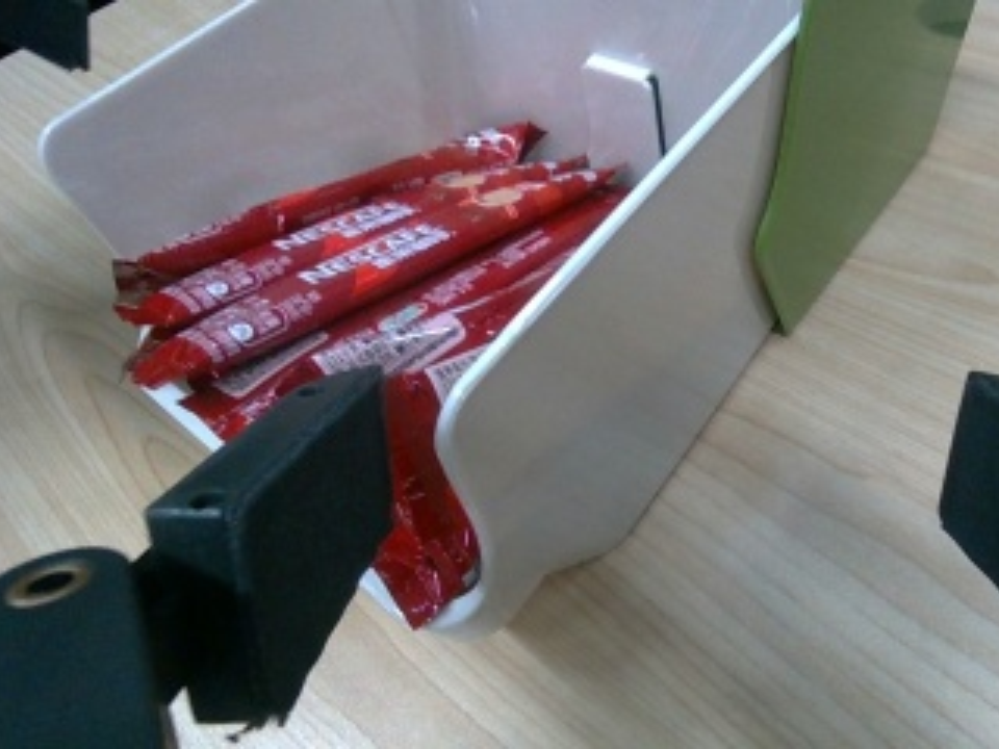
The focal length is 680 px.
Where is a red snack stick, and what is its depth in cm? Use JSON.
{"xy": [319, 291], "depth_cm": 16.1}
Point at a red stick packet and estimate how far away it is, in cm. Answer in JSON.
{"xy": [220, 285], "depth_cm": 16.3}
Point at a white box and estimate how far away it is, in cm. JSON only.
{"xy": [307, 88], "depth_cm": 19.3}
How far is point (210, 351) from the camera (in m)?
0.147
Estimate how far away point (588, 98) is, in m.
0.213
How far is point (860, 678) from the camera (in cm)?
16.8
